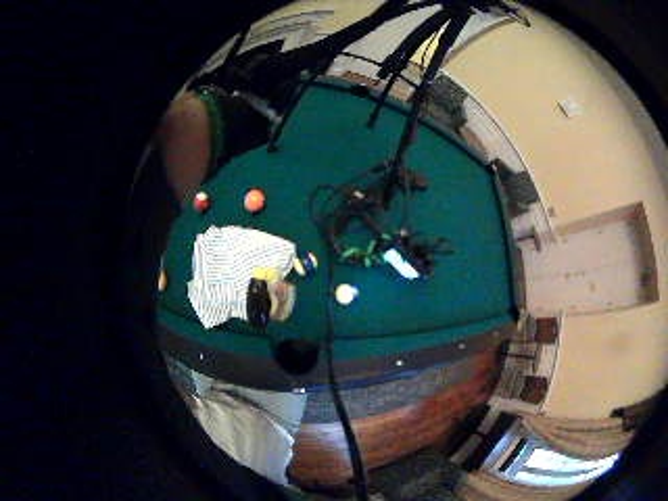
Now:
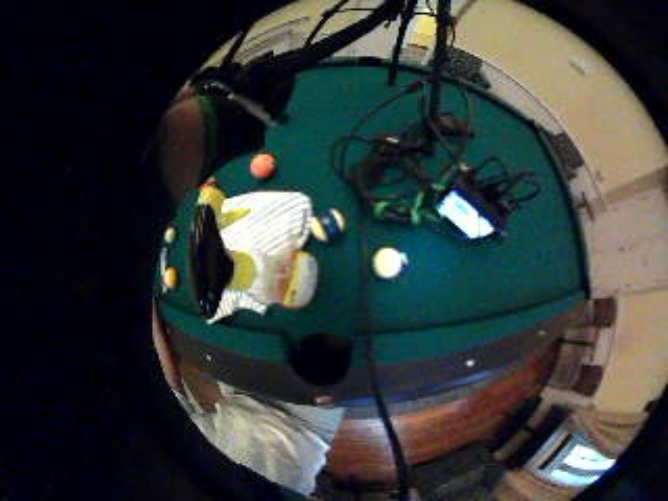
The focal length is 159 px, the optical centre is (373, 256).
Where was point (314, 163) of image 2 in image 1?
[296, 206]
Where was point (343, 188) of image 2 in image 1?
[317, 232]
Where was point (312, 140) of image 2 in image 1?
[295, 182]
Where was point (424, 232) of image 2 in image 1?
[372, 271]
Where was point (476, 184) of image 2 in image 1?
[410, 246]
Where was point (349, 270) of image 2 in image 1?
[317, 295]
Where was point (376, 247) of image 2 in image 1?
[338, 282]
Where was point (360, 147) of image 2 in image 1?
[332, 199]
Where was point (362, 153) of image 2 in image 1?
[333, 205]
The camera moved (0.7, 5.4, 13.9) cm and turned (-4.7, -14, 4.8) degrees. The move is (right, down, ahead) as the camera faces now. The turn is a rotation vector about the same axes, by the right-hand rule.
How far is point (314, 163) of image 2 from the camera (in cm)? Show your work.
Same point in image 1: (296, 206)
Lens distortion: too large to triangulate
Estimated depth ~ 34.2 cm
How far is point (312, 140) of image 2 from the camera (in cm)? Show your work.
Same point in image 1: (295, 182)
Lens distortion: too large to triangulate
Estimated depth ~ 35.6 cm
